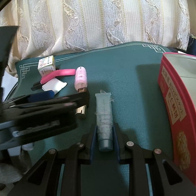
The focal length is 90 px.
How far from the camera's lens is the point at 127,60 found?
238mm

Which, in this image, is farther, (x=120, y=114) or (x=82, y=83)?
(x=82, y=83)

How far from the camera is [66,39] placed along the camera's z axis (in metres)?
0.30

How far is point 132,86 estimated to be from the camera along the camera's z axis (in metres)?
0.17

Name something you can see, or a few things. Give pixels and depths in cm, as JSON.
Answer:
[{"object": "green mat", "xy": [128, 84], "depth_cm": 17.6}, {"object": "open red box", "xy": [175, 105], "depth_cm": 8.5}, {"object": "lipstick", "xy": [82, 110], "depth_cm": 14.2}, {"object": "pale blue tube", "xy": [103, 108], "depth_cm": 13.5}]

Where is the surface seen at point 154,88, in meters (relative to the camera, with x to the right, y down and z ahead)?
(0.108, -0.021, 0.153)

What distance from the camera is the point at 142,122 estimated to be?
0.12m

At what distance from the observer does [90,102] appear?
170mm

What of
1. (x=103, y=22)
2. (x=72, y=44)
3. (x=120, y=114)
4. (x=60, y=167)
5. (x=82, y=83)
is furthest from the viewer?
(x=72, y=44)

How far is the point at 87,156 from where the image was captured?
0.216 feet

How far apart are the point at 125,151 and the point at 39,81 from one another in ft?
1.07

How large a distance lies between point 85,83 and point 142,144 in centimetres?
14.8

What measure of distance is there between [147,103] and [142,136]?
0.06m

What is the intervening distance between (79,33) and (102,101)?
301 millimetres

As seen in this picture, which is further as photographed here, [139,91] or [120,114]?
[139,91]

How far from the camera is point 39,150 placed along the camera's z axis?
0.12 meters

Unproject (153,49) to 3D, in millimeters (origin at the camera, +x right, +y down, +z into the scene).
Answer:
(189, -171, 247)

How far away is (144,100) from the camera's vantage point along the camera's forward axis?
142mm
